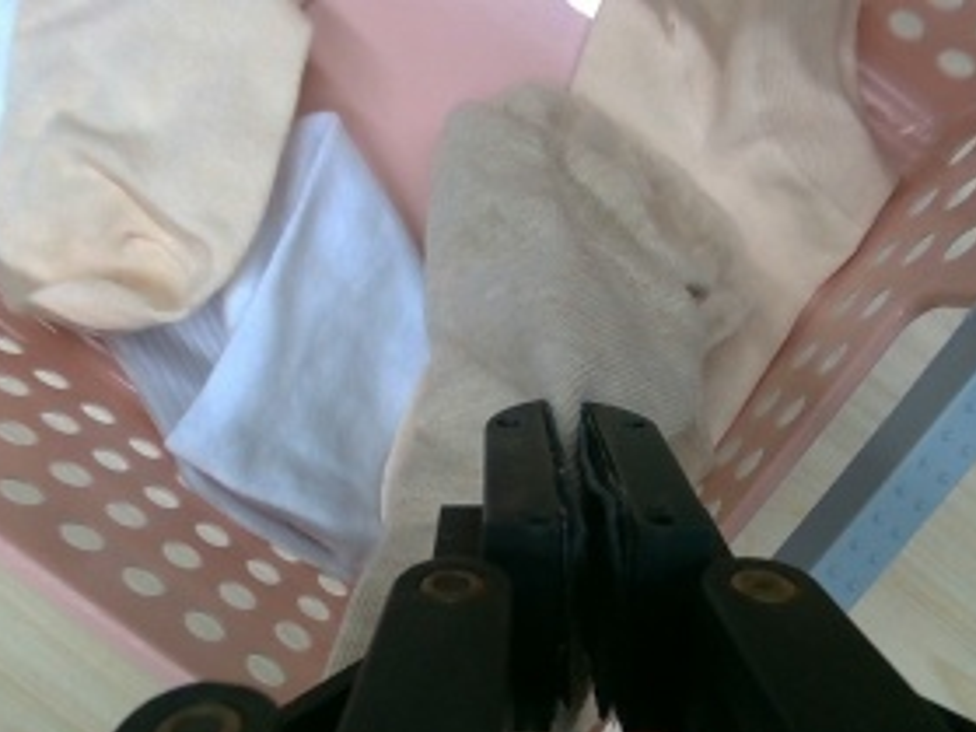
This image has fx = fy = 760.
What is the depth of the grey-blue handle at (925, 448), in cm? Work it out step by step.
Physical size ≈ 1.5 cm
Edges: (887, 417), (960, 477)
Apparent size = √((960 - 887)² + (477 - 417)²) = 94 px
Depth = focal length × physical size / apparent size = 760 × 1.5 / 94 = 12.1 cm
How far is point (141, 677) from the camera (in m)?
0.227
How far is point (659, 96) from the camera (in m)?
0.196
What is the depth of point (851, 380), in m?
0.161
